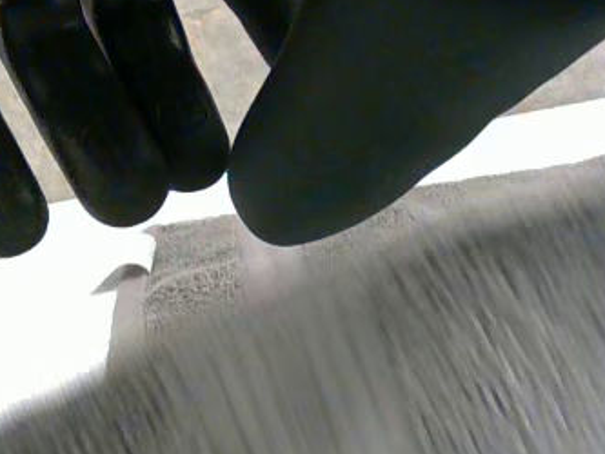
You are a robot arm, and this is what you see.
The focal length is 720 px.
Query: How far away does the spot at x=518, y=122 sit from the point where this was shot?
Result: About 0.692 m from the camera.
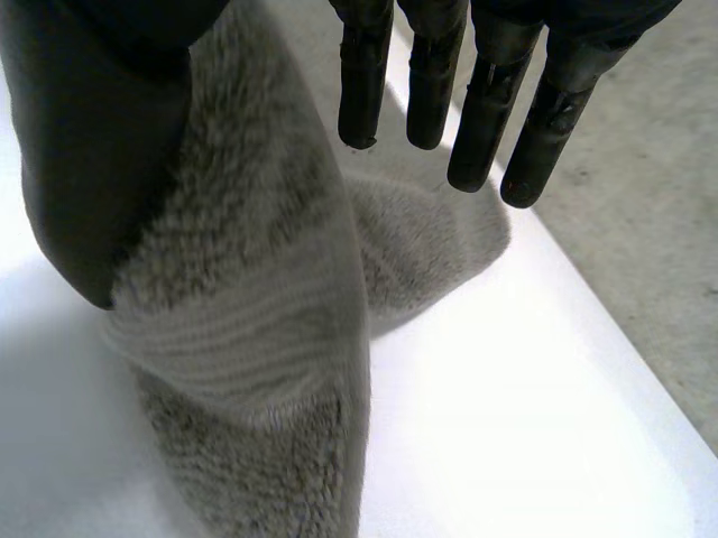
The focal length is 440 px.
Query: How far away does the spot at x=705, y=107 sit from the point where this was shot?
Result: About 0.486 m from the camera.
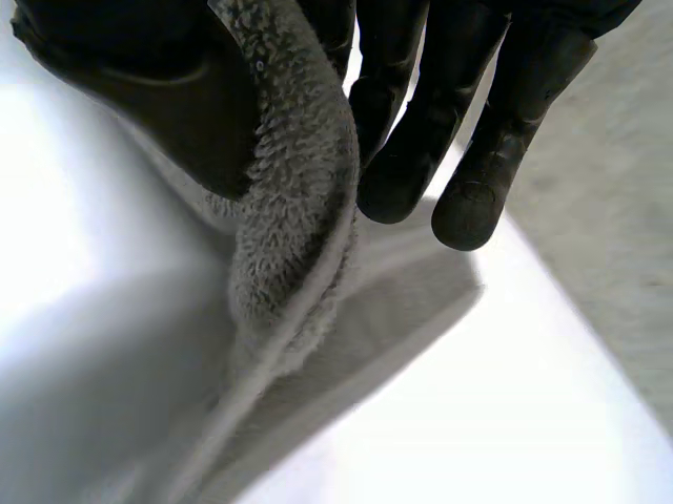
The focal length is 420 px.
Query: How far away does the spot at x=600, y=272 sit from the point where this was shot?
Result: About 0.611 m from the camera.
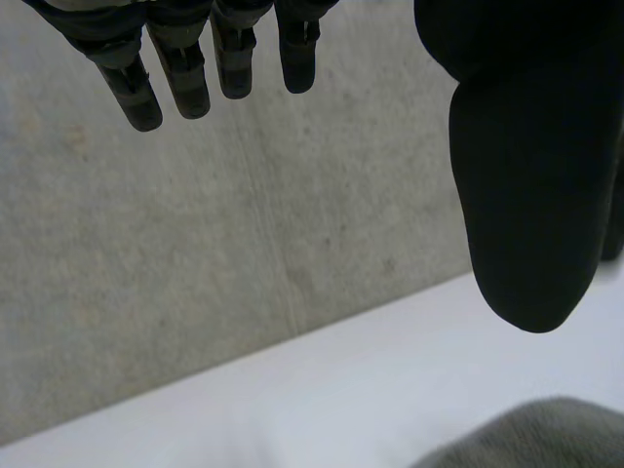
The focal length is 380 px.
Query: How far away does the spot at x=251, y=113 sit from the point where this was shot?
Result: About 0.648 m from the camera.
